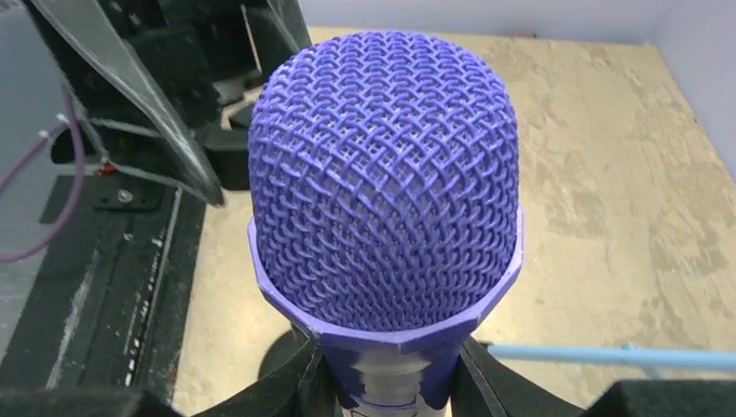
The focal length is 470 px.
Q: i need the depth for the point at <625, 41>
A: 815 mm
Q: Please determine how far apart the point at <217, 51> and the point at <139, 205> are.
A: 347 mm
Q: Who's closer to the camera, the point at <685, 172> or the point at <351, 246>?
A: the point at <351, 246>
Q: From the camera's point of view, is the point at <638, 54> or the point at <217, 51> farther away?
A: the point at <638, 54>
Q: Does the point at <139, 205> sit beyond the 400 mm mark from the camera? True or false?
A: true
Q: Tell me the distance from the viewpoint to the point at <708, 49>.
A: 677 mm
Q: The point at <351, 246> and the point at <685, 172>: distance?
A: 718 mm
